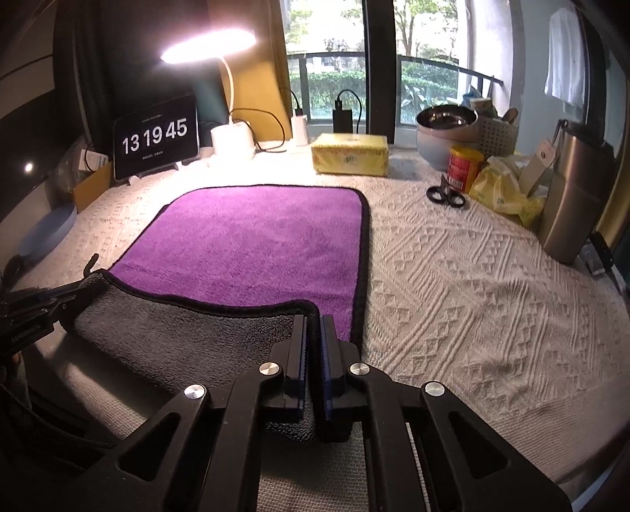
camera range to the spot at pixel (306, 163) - 427 millimetres.
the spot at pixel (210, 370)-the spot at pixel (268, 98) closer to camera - The spot at pixel (210, 370).
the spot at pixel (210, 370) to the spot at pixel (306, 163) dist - 387 millimetres.
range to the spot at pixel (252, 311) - 174 millimetres.
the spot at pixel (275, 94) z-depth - 414 millimetres.
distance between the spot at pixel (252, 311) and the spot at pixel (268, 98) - 449 millimetres.
